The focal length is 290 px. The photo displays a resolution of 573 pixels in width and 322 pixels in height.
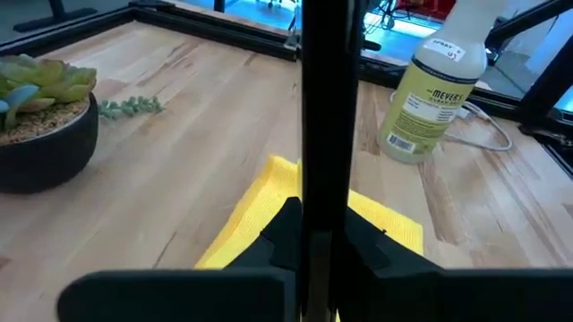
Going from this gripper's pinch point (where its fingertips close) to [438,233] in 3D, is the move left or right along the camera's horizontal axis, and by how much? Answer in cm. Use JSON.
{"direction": "right", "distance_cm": 13.0}

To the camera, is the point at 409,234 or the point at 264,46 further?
the point at 264,46

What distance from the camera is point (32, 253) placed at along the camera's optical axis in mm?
189

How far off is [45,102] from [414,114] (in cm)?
32.0

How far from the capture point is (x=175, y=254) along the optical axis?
20.7 centimetres

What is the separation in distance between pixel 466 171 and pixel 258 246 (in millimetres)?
370

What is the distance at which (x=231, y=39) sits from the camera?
52.3 centimetres

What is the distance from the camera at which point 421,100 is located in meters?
0.300

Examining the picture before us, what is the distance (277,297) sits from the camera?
0.124ft

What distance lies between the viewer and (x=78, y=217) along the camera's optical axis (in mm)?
215

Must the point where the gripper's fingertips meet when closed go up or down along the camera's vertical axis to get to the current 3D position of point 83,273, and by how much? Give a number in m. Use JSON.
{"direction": "down", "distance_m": 0.052}

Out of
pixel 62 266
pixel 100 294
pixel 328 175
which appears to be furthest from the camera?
pixel 62 266

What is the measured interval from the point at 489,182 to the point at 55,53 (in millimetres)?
589

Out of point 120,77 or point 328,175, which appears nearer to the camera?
point 328,175

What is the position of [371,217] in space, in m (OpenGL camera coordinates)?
(0.074, -0.048, -0.260)

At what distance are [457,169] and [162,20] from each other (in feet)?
1.799

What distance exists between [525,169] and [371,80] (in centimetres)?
26.3

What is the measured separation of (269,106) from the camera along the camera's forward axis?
15.36 inches

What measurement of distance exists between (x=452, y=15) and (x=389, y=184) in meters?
0.172

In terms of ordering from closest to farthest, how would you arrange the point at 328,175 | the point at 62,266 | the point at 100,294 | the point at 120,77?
1. the point at 100,294
2. the point at 328,175
3. the point at 62,266
4. the point at 120,77

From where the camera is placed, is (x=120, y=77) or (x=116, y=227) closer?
(x=116, y=227)

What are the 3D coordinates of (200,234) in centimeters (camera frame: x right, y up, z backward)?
(-6.8, -5.4, -22.3)

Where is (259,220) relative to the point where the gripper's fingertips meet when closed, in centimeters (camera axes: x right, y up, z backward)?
(-3.4, -2.7, -12.8)

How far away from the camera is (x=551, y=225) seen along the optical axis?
0.307 m

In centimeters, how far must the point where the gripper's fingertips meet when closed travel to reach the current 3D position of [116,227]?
17.6

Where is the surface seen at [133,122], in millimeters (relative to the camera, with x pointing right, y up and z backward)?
(-168, 46, -312)

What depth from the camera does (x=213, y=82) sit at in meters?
0.414
